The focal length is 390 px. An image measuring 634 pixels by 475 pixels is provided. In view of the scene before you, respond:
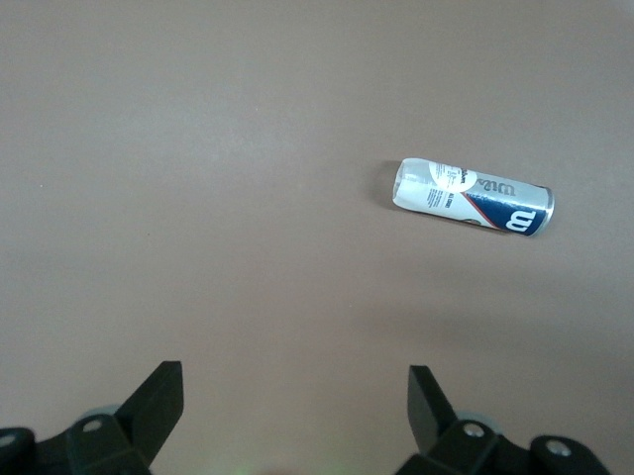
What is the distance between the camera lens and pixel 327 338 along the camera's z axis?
640mm

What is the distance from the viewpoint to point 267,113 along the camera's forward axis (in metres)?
0.599

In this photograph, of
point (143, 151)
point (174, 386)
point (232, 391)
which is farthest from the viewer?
point (232, 391)

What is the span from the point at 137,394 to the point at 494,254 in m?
0.595

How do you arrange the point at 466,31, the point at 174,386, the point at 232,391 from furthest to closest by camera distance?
the point at 232,391
the point at 466,31
the point at 174,386

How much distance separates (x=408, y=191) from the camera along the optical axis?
1.771ft

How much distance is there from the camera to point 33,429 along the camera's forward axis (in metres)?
0.687

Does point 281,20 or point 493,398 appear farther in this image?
point 493,398

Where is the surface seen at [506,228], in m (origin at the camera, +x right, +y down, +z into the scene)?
(0.270, -0.020, 0.552)

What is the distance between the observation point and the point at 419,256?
2.024 ft

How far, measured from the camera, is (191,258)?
63.4 centimetres

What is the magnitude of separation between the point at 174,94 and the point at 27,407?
611 millimetres

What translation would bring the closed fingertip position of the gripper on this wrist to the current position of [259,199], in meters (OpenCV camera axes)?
(-0.088, -0.130, 0.453)

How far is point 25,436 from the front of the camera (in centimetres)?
9.8

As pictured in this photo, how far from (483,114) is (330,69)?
0.245m

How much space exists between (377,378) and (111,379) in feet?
1.522

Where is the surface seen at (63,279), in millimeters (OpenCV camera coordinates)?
(-437, 64, 649)

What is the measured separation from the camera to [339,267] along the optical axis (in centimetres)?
62.5

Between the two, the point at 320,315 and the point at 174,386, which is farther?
the point at 320,315

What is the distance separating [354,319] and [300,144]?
295 mm

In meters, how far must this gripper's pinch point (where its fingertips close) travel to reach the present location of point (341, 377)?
0.513

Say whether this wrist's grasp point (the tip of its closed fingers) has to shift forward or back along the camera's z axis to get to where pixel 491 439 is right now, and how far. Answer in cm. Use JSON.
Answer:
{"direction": "back", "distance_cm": 6.3}

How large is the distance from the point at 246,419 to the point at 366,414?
208mm

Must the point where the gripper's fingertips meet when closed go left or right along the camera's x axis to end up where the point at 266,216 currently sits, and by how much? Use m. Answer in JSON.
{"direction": "left", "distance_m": 0.075}

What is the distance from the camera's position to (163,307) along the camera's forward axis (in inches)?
25.47

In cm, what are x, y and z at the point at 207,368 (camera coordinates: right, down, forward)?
(-19.3, 21.8, 65.7)
